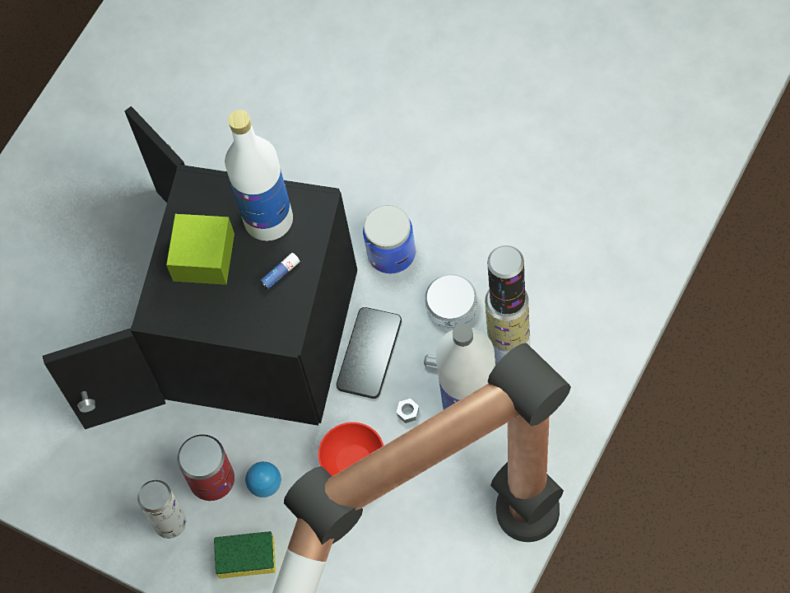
<question>please estimate depth for the nut seen at [406, 404]
A. 7.98 m
B. 4.94 m
C. 1.89 m
D. 3.05 m</question>
<answer>D</answer>
<question>I need to know if the can seen at [506, 279] is closer than 6 m to the camera.
A. No
B. Yes</question>
<answer>B</answer>
<question>I need to know: is the box seen at [200, 249] over 5 m from the camera?
A. No
B. Yes</question>
<answer>A</answer>
<question>The surface at [421, 241] is how far from the camera?
A. 3.19 m
B. 1.55 m
C. 4.57 m
D. 2.22 m</question>
<answer>A</answer>
<question>What is the distance between the camera and the sponge seen at [244, 554]?
A. 1.72 m
B. 8.65 m
C. 5.05 m
D. 2.95 m</question>
<answer>D</answer>
